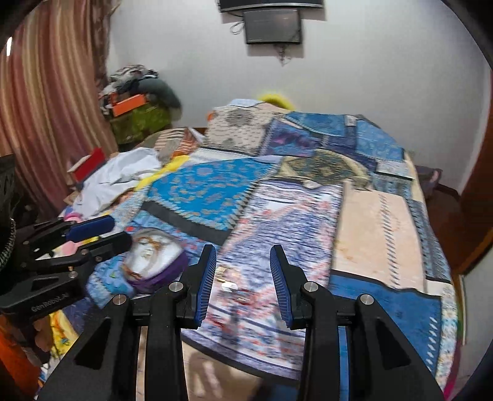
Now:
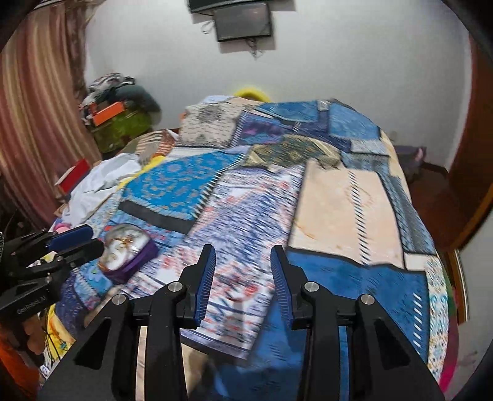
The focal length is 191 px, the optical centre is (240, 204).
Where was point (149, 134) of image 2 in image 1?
[170, 130]
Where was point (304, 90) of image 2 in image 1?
[329, 102]
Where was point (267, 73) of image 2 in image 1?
[293, 81]
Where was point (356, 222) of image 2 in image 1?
[387, 247]
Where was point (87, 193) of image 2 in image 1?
[102, 185]
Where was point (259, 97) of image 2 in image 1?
[283, 104]
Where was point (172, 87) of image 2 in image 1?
[195, 85]
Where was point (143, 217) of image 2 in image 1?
[171, 221]
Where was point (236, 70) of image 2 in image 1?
[262, 75]
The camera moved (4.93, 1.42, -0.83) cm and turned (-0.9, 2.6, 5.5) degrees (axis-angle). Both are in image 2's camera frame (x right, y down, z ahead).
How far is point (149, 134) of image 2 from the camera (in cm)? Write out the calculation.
Match in image 1: (170, 130)
Lens distortion: too large to triangulate
Depth ≈ 105.4 cm
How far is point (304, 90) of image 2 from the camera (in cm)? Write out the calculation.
Match in image 1: (329, 102)
Lens distortion: too large to triangulate
Depth ≈ 118.6 cm
